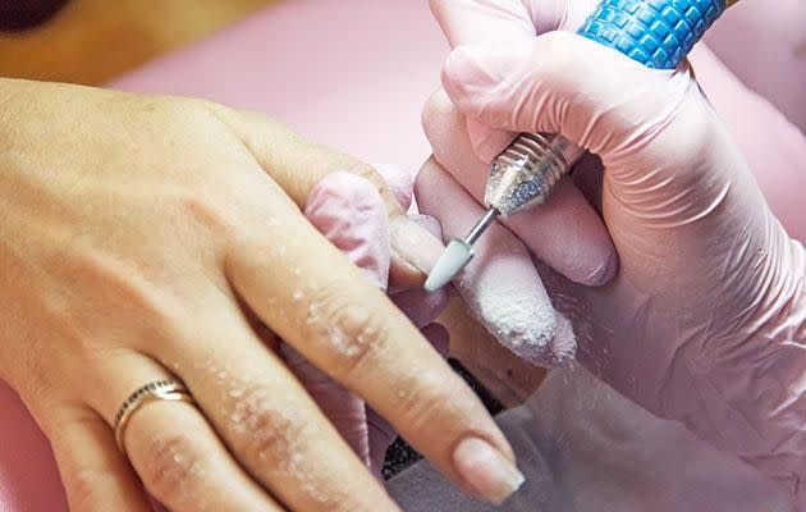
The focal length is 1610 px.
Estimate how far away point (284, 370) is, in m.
0.380
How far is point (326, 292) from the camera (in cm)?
37.8
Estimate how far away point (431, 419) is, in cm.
36.8
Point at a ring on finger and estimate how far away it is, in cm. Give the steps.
Pixel: (146, 398)
Endpoints: (114, 428), (179, 382)
Apparent size = √((179 - 114)² + (428 - 382)²) = 80 px
True size ≈ 1.9 cm
Distance = focal length · true size / apparent size = 1610 · 1.9 / 80 = 38.2 cm
